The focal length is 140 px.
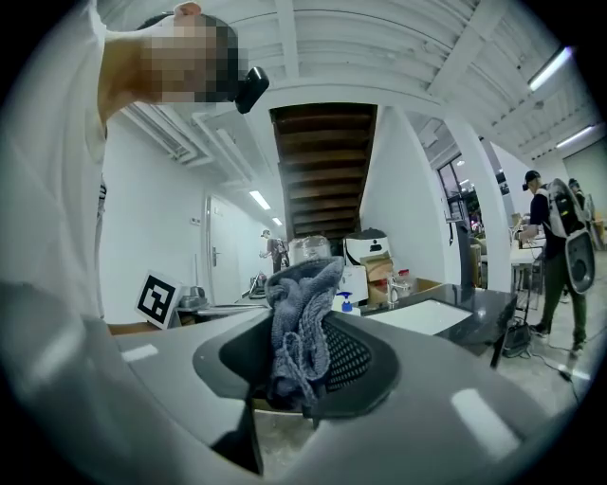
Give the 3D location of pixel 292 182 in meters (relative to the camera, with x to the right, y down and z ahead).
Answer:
(-0.131, -0.827, 1.994)

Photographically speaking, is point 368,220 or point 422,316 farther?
point 368,220

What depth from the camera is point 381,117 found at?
135.2 centimetres

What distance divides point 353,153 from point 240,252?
9.570ft

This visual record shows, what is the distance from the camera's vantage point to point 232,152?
1726 mm

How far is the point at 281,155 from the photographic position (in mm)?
1702

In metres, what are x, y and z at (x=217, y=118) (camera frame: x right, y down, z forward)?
(-0.955, -1.373, 1.203)

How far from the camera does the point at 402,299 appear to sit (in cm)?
69.6

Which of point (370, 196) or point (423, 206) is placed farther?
point (370, 196)

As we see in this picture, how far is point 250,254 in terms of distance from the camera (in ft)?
12.094

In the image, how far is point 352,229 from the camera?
9.281 ft

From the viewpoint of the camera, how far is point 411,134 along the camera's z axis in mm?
1037

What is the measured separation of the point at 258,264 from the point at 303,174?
9.933 feet

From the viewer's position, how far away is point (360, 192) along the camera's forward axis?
85.79 inches

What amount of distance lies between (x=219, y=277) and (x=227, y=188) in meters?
1.744

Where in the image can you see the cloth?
(301, 317)

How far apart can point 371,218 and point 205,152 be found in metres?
2.596

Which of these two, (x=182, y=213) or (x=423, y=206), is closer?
(x=423, y=206)
